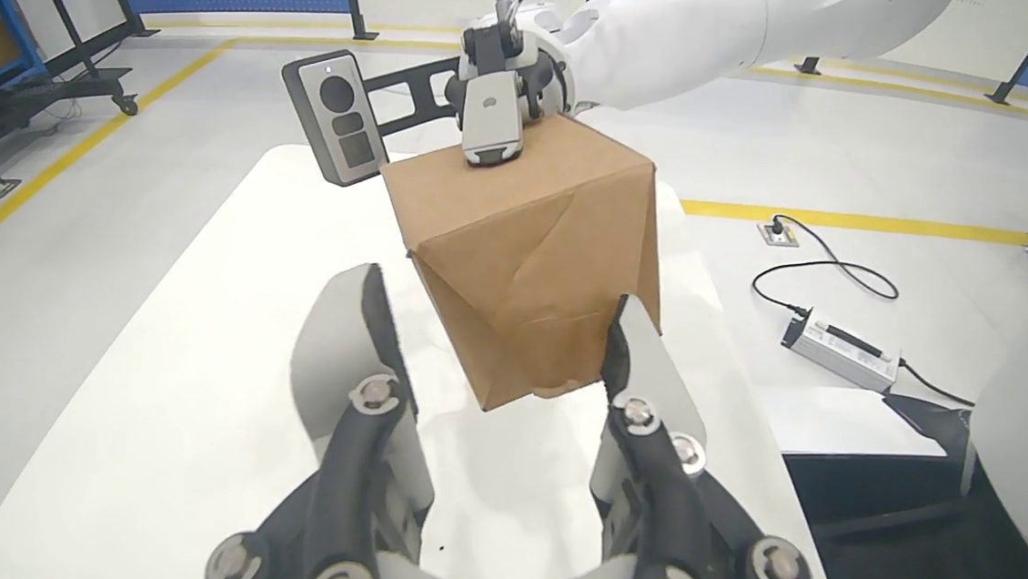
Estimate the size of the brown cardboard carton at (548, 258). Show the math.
Actual span ≈ 7.1 cm
Edge pixels: (428, 292), (655, 228)
Span in the image = √((655 - 428)² + (292 - 228)²) = 236 px
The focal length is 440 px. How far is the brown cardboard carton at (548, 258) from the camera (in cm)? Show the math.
Depth = focal length × actual span / span in the image = 440 × 7.1 / 236 = 13.2 cm
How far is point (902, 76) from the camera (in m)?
2.752
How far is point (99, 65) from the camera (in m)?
2.393
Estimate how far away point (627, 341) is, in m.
0.113
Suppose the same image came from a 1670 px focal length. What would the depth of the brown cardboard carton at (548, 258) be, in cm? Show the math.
Depth = focal length × actual span / span in the image = 1670 × 7.1 / 236 = 50.2 cm
